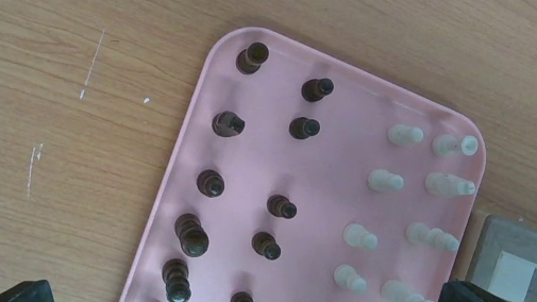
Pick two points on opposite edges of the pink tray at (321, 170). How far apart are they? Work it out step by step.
True size ≈ 17.6 cm
Edge pixels: (152, 211), (379, 293)
Size in pixels = √((379 - 152)² + (293 - 211)²) = 241 px
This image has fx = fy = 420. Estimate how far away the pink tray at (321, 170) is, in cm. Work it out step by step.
Distance = focal length × true size / size in pixels = 420 × 17.6 / 241 = 30.7 cm
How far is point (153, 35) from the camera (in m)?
0.271
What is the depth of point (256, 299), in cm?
28.8
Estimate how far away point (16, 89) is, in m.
0.255
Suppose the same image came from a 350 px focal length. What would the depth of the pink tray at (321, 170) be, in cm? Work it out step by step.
Distance = focal length × true size / size in pixels = 350 × 17.6 / 241 = 25.6 cm
